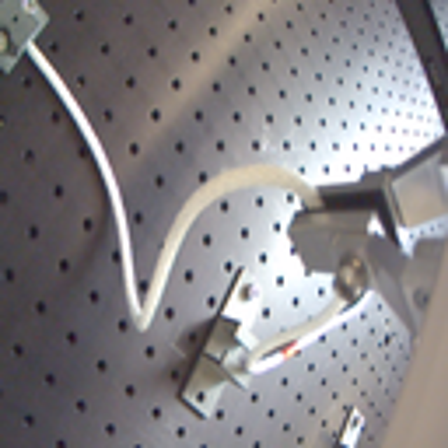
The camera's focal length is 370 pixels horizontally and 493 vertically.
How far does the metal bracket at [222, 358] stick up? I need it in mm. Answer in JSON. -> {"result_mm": 29}
